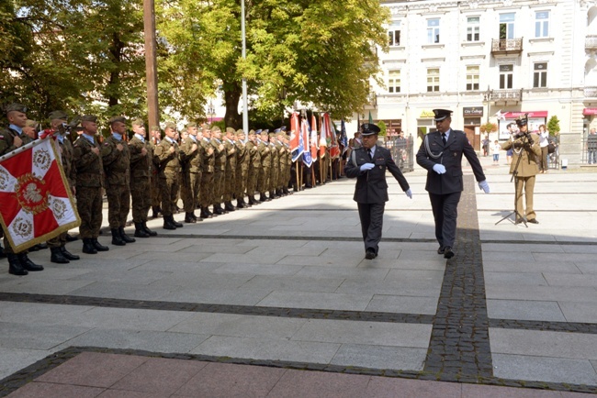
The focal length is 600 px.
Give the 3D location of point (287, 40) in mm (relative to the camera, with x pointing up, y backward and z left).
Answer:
(5708, -21594, 381)

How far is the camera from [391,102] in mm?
50594

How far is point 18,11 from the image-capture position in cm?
2080

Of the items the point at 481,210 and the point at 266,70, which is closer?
the point at 481,210

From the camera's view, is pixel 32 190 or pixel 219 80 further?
pixel 219 80

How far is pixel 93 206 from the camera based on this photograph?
29.8ft

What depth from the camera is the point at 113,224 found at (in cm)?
963

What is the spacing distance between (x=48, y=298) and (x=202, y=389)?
10.5ft

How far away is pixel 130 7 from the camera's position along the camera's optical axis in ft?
75.1

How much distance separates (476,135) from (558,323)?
46104mm

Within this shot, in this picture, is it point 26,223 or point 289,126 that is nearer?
point 26,223

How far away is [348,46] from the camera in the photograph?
22.7 meters

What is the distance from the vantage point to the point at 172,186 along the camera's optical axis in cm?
1121

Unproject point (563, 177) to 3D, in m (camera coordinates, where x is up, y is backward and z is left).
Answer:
(0.78, -21.59, -9.55)

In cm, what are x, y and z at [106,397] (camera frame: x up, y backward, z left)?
(-124, -375, 120)

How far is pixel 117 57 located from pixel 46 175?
58.7 feet

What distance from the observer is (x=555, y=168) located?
26.8m

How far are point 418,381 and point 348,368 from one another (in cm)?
50

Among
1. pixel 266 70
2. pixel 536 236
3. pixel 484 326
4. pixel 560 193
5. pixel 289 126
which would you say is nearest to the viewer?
pixel 484 326

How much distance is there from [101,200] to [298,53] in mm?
14639

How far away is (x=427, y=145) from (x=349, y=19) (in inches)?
589

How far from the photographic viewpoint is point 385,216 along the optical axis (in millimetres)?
12359

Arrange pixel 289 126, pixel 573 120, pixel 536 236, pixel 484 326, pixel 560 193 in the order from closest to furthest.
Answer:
pixel 484 326, pixel 536 236, pixel 560 193, pixel 289 126, pixel 573 120
